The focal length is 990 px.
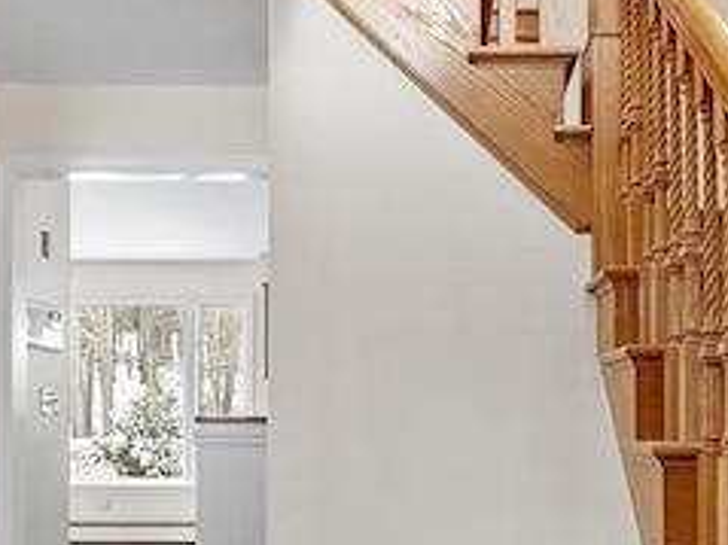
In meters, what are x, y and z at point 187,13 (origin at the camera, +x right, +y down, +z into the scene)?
(-0.51, -0.76, 3.12)

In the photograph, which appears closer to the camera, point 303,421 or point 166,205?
point 303,421

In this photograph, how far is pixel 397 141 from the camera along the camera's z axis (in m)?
2.51

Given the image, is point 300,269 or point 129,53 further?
point 129,53

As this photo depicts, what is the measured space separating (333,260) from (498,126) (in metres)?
0.52

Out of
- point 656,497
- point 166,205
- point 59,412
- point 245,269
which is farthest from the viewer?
point 245,269

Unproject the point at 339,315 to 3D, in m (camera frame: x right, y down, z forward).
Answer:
(-0.05, 0.11, 2.49)

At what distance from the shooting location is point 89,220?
7.29 meters

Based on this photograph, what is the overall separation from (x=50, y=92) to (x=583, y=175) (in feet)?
7.24

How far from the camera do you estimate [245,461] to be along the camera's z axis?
5511mm

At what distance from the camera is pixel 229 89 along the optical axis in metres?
3.76

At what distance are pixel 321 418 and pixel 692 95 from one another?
1238 millimetres

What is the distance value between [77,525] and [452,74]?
700 centimetres

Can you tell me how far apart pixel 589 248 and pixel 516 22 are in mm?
695

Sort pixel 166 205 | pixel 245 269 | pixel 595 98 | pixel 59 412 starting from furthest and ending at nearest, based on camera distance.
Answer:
pixel 245 269 → pixel 166 205 → pixel 59 412 → pixel 595 98

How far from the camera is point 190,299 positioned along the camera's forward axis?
29.3 ft

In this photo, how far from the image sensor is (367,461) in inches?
96.2

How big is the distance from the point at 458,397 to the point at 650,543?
80 cm

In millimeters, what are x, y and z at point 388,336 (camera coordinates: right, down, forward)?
(66, 165, 2477)

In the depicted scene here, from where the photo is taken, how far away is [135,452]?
8.70 m

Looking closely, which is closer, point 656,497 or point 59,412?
point 656,497

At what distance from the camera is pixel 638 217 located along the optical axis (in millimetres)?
2031

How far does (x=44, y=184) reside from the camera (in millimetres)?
4380
